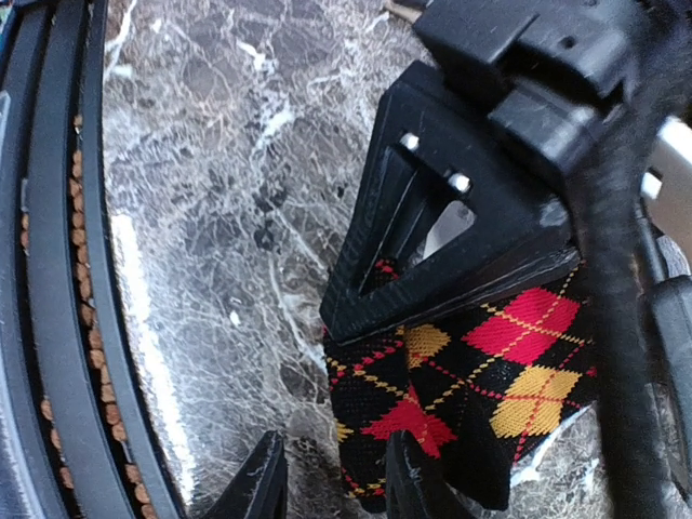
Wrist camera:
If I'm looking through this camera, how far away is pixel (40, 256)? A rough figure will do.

12cm

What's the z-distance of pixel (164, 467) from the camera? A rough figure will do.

11cm

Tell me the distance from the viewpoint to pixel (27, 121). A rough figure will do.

14cm

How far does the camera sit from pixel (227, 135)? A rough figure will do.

15cm

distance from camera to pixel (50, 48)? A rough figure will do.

15cm

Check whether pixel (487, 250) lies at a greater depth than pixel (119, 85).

No

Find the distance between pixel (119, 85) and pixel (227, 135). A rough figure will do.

7cm

